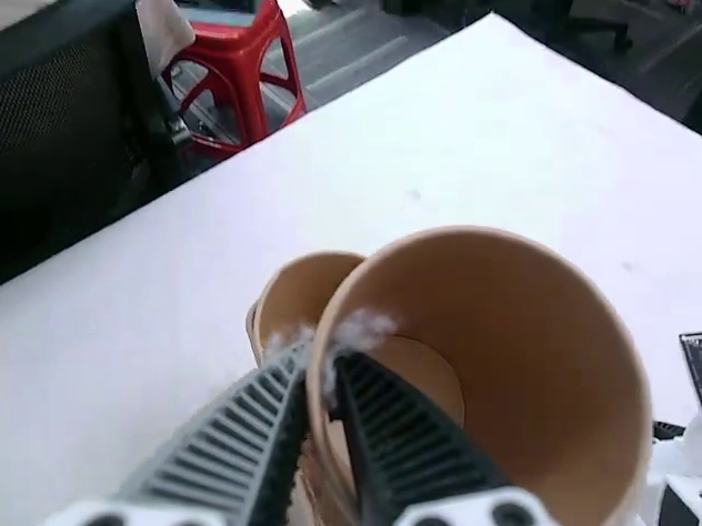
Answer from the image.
Depth comparison between the red stool at (233,73) and the spot at (458,90): which is farther?
A. the spot at (458,90)
B. the red stool at (233,73)

B

Depth comparison between the spot at (163,382) and the spot at (423,189): which is farther?
A. the spot at (423,189)
B. the spot at (163,382)

A

Depth comparison between the spot at (161,381) and the spot at (524,47): which is farther?
A. the spot at (161,381)
B. the spot at (524,47)

B

Depth comparison between the spot at (142,320) and the spot at (379,48): which is farther?
A. the spot at (379,48)
B. the spot at (142,320)

A

Calculate the distance from the spot at (142,320) to the red stool at (233,73).
A. 173.3 centimeters
B. 17.8 centimeters
C. 38.0 centimeters
D. 81.2 centimeters

D

What is the true 3D distance from the spot at (423,189) to the spot at (161,381)?
A. 30.7 centimeters
B. 21.9 centimeters
C. 15.7 centimeters

A

Judging from the image, how far is the spot at (524,47) from the spot at (458,90)?
A. 11.9 centimeters
B. 4.8 centimeters
C. 7.6 centimeters

A

